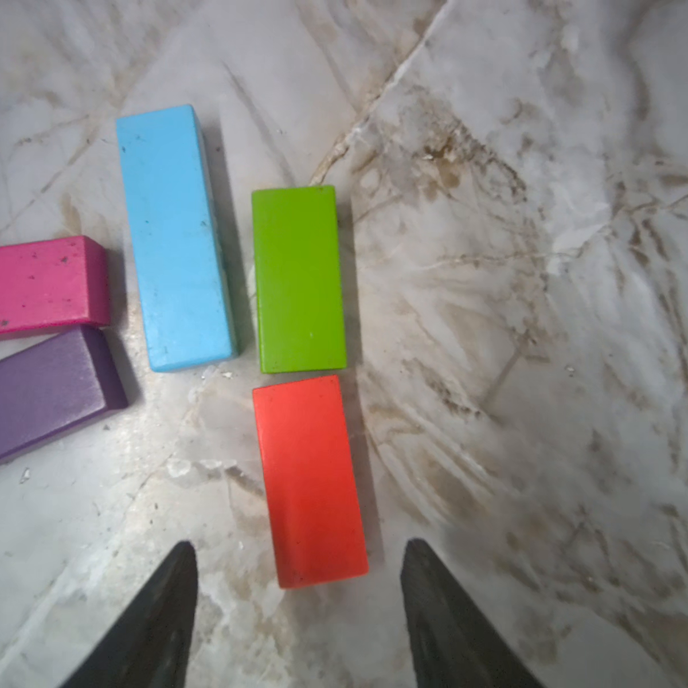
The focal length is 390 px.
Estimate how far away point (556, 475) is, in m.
0.139
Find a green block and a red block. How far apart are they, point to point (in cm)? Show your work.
Green block: at (298, 277), depth ≈ 13.1 cm
Red block: at (310, 476), depth ≈ 12.6 cm
Difference across the image ≈ 6.1 cm
Depth difference = 13.1 − 12.6 = 0.5 cm
Distance = √(difference across the image² + depth difference²) = √(6.1² + 0.5²) = 6.1 cm
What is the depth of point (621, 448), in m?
0.139
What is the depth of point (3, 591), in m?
0.137
